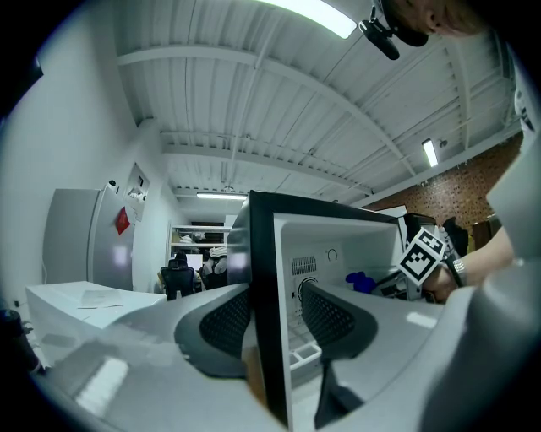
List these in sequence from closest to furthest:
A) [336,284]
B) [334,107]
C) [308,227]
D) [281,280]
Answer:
[281,280]
[308,227]
[336,284]
[334,107]

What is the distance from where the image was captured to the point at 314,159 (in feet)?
7.938

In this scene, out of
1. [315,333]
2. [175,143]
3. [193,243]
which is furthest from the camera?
[193,243]

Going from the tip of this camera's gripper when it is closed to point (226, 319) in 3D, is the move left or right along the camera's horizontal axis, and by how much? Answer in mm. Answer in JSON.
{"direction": "left", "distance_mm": 37}

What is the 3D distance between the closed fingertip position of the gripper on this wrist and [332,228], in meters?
0.094

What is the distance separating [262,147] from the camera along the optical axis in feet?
6.698

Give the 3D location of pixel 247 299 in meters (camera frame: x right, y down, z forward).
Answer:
(-0.022, 0.062, 0.088)

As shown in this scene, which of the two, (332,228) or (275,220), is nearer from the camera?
(275,220)

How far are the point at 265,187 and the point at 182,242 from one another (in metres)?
2.548

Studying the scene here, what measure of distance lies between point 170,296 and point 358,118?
12.304 ft

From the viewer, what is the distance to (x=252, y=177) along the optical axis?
293.1 cm

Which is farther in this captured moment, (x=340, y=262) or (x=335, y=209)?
(x=340, y=262)

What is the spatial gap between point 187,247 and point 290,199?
11.474ft

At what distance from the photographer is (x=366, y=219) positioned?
18.5 centimetres

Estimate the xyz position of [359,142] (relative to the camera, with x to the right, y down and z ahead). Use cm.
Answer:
(153.6, -142.3, 187.0)

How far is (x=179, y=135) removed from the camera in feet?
4.970

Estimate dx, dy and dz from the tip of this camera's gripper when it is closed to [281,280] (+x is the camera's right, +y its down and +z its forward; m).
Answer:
(-0.003, -0.003, -0.010)

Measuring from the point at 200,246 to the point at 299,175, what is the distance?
2.982 metres

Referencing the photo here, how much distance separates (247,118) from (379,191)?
4664 mm

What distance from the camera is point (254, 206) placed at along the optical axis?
119 millimetres

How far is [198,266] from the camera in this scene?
243.4 centimetres

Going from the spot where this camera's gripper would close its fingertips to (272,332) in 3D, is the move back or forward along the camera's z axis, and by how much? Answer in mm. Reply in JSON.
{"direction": "back", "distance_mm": 22}

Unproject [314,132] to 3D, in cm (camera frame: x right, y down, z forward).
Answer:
(61.4, -139.2, 176.3)

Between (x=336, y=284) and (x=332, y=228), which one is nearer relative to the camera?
(x=332, y=228)

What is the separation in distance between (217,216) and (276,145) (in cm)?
300.3

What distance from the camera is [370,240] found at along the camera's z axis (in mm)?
336

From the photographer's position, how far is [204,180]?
111.57 inches
